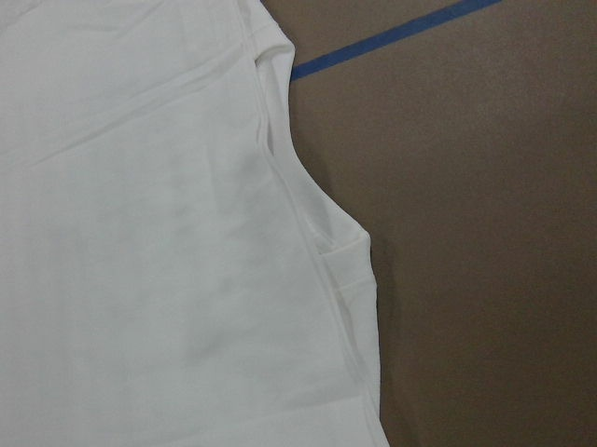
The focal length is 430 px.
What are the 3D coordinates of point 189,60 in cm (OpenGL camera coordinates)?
(-8.1, 12.0, -31.9)

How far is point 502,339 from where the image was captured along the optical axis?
21.1cm

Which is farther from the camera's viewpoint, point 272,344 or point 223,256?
point 223,256

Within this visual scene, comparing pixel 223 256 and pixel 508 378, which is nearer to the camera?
pixel 508 378

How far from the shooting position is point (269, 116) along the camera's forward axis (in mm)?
280

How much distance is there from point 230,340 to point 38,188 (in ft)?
0.692

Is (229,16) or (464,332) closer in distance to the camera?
(464,332)

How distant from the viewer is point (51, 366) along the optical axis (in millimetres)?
298

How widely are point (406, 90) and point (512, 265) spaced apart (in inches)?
4.62

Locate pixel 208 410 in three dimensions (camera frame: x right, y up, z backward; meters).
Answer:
(-0.053, -0.110, -0.252)

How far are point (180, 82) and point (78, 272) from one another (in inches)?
6.14

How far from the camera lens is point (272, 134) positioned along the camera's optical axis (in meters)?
0.276

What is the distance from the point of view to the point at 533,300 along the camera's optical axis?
210mm

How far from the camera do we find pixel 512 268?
0.217m

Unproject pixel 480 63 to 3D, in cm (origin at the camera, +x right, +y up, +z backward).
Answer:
(10.4, 9.1, -24.7)

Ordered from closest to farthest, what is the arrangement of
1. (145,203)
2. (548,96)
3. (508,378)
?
(508,378), (548,96), (145,203)

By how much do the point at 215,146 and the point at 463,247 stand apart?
0.169 m

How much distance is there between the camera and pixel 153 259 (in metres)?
0.289

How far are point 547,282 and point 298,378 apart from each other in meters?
0.136

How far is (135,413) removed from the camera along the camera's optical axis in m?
0.268

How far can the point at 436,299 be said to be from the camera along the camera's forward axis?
225 millimetres

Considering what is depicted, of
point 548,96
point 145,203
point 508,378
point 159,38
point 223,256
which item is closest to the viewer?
point 508,378

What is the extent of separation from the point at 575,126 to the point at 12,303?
388mm
